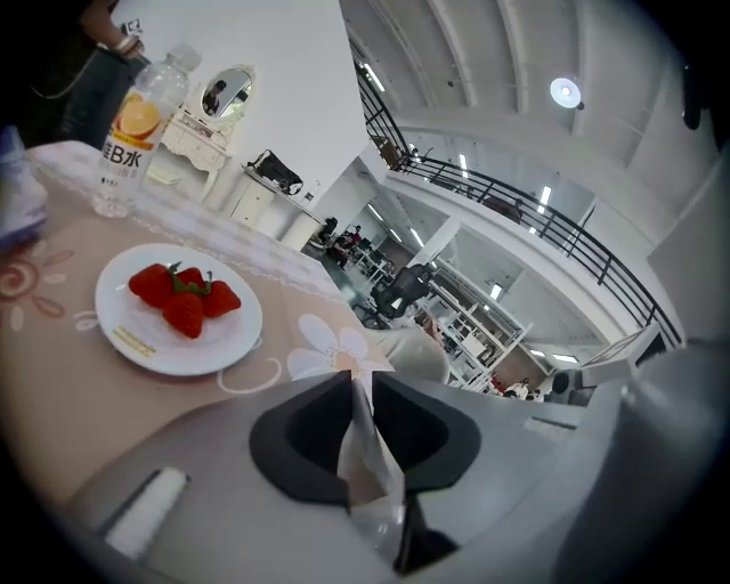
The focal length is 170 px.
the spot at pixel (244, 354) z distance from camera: 0.12 m
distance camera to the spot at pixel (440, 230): 2.89 m
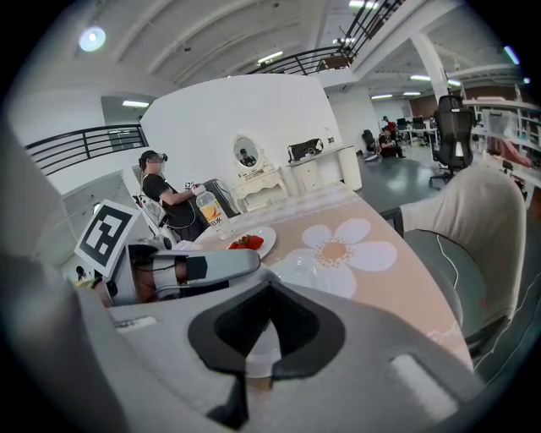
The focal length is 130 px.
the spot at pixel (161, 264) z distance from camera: 0.08 m
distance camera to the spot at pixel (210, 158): 2.21 m
